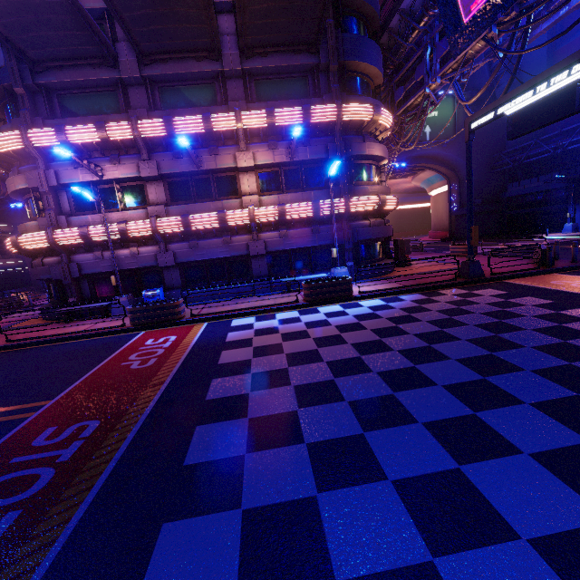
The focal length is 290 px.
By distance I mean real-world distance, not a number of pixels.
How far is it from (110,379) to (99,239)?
33.0 ft

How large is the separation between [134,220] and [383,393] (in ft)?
50.2

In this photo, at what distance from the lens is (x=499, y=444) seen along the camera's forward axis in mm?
3932

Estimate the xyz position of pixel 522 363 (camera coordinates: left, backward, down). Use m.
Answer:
(-4.76, -5.94, 1.51)

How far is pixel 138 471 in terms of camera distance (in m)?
4.23

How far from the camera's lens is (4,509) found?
384 cm

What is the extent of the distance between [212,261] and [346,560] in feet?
50.7

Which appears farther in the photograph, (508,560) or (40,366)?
(40,366)

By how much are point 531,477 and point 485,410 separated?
1333 mm

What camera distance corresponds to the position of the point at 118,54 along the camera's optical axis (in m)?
14.1

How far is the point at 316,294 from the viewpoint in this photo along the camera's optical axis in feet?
42.6

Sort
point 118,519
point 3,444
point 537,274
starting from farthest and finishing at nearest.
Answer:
point 537,274
point 3,444
point 118,519

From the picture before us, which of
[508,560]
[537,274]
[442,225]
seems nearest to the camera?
[508,560]

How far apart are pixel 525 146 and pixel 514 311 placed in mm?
37589

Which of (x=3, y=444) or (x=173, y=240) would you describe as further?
(x=173, y=240)

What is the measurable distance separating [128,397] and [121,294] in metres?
10.1

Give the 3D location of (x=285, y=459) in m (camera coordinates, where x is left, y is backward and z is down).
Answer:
(0.06, -4.13, 2.41)

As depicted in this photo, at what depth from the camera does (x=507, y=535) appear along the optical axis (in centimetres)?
281

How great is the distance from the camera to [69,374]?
27.4 feet

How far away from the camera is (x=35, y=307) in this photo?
73.9ft

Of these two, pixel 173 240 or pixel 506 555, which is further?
pixel 173 240

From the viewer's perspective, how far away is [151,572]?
9.40 ft

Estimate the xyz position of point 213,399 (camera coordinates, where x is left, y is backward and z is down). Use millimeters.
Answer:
(1590, -6020, 2267)
